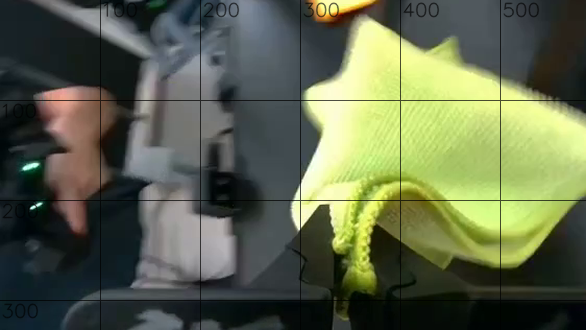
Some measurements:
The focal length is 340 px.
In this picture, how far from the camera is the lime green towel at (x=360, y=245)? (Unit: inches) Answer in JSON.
{"value_in": 3.0}
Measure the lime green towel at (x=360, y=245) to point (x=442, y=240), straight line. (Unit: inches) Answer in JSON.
{"value_in": 2.2}
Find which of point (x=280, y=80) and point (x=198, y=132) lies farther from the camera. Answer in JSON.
{"value": "point (x=198, y=132)"}
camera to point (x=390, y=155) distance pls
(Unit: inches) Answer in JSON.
{"value_in": 4.6}
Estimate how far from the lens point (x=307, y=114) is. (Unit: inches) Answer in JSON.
{"value_in": 13.2}
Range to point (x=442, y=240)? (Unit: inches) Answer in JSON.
{"value_in": 4.6}
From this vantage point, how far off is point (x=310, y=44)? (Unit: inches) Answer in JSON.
{"value_in": 14.1}
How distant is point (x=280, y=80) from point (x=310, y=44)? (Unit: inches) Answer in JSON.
{"value_in": 1.9}
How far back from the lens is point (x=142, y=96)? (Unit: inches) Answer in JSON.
{"value_in": 96.1}
